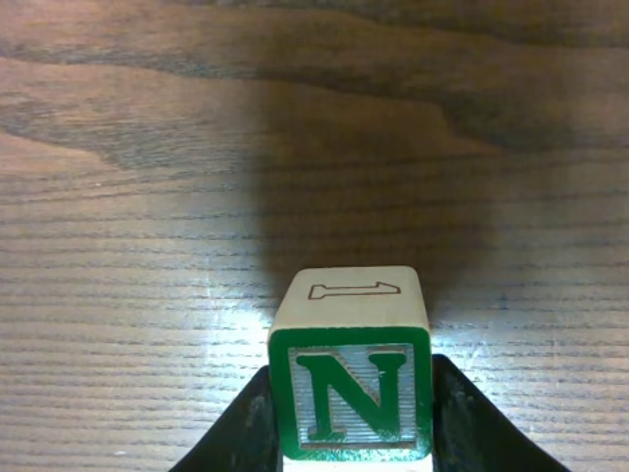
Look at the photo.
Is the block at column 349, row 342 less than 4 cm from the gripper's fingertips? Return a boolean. true
